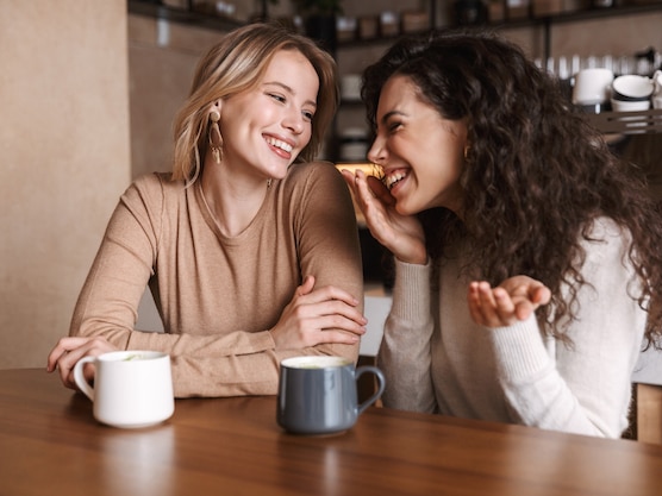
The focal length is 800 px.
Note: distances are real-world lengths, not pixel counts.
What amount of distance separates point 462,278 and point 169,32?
3353 mm

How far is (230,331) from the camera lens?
1.45 m

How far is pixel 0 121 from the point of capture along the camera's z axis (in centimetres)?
220

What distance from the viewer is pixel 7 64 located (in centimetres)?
222

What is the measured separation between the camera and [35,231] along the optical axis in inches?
90.5

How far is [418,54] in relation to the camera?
1.33 m

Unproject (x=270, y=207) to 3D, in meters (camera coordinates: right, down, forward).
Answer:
(-0.11, -0.08, 1.51)

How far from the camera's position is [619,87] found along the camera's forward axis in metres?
1.89

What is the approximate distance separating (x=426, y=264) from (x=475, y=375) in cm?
20

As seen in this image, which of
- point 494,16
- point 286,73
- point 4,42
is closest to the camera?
point 286,73

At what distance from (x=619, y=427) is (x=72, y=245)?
1.73 meters

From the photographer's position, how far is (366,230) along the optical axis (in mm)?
2827

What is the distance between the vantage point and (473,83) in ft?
4.03

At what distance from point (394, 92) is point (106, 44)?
4.79 ft

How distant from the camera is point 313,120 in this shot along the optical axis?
5.32 feet

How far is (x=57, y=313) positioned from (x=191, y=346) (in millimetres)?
1302

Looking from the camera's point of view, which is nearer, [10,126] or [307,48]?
[307,48]

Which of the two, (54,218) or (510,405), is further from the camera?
(54,218)

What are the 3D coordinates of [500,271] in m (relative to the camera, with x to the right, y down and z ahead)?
(0.26, 0.04, 1.22)

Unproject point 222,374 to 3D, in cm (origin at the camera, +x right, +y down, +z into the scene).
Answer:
(-15, 18, 112)

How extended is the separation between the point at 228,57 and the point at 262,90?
9 cm

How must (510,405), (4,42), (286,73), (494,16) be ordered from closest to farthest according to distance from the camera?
(510,405)
(286,73)
(4,42)
(494,16)

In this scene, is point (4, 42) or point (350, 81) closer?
point (4, 42)
